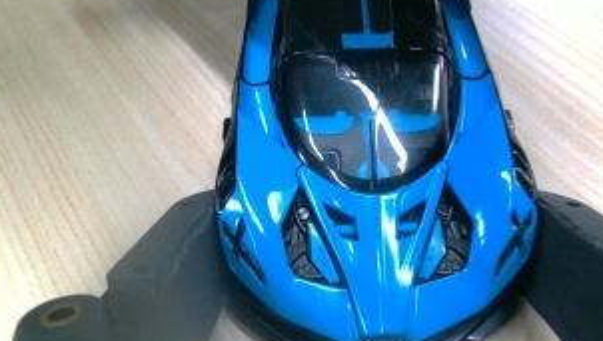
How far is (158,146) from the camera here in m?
0.130

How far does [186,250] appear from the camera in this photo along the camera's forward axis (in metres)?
0.071

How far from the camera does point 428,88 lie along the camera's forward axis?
87 mm

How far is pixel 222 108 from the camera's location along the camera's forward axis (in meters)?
0.136

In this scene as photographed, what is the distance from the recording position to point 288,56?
9.3cm

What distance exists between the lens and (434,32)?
3.62 inches

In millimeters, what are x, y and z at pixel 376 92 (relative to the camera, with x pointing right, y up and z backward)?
(15, 16, -87)

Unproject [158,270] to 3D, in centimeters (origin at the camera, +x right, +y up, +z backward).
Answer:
(-2.1, -1.5, -6.4)

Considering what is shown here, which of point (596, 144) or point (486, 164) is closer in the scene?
point (486, 164)

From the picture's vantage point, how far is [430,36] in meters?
0.091

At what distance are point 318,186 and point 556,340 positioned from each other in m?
0.065

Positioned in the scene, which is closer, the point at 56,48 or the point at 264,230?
the point at 264,230

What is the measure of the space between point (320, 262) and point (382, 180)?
1.9 centimetres

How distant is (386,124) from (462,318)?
1.52 inches

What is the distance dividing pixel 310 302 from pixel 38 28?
0.486 feet

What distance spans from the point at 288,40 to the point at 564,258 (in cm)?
6.9

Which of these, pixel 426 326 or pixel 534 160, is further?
pixel 534 160

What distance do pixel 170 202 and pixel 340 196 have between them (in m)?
0.058

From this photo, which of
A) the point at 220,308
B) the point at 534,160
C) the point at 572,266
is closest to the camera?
the point at 572,266

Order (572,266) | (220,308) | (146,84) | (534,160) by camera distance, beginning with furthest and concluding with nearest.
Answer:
(146,84) > (534,160) > (220,308) > (572,266)

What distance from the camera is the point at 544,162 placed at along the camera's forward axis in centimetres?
11.7

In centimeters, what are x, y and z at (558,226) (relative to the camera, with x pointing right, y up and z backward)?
(4.5, -1.0, -7.3)

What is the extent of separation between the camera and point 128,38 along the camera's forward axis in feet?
0.513
